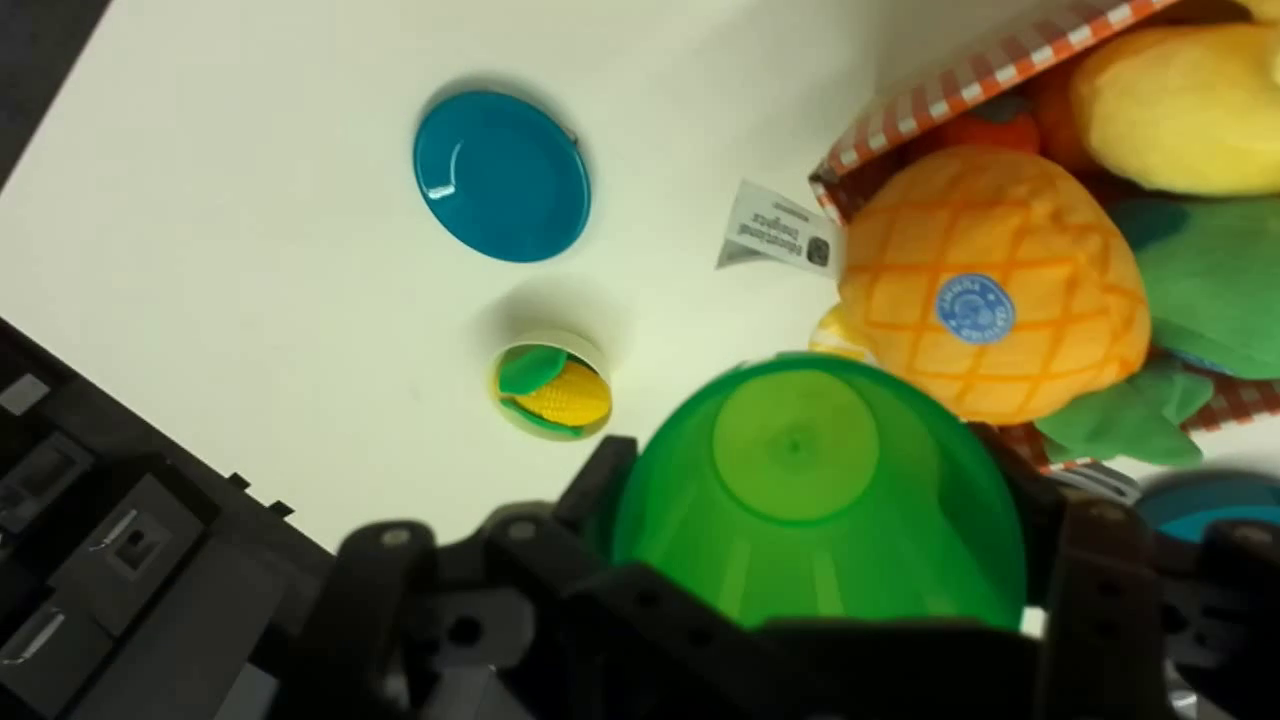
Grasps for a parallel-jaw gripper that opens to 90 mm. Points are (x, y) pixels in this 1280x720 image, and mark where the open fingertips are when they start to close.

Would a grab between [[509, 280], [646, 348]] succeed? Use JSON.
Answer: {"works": false, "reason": "misses"}

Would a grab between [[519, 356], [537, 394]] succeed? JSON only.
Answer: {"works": false, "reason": "too_narrow"}

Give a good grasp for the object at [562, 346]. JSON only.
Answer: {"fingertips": [[490, 347], [622, 402]]}

